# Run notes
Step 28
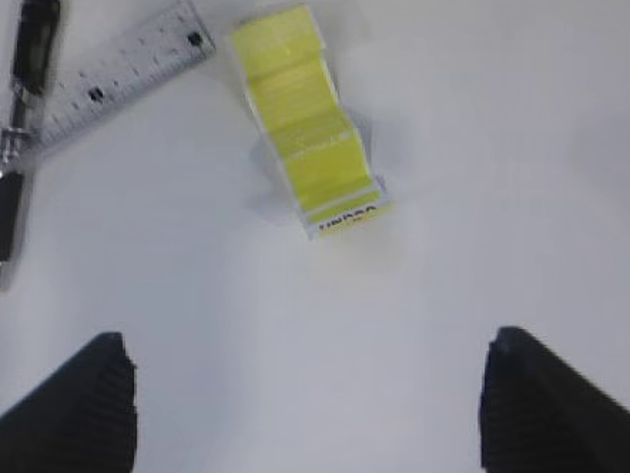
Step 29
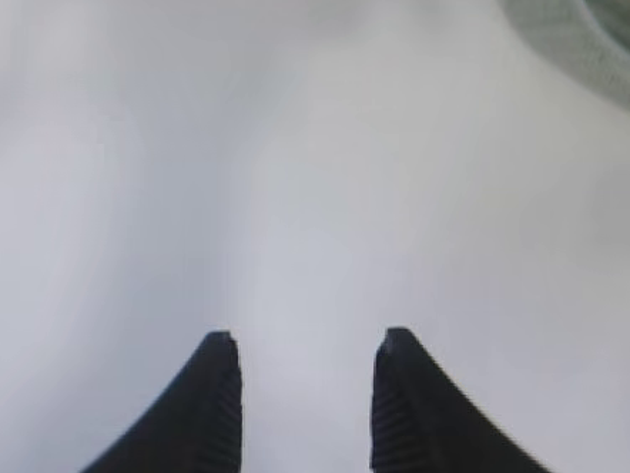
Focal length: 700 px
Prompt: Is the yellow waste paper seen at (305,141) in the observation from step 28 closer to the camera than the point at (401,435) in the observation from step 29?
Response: No.

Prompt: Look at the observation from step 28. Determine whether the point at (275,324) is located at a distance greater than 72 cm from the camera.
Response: No.

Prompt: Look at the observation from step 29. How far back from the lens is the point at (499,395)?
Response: Approx. 31.3 cm.

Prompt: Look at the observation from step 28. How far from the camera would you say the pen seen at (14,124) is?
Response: Approx. 29.9 cm.

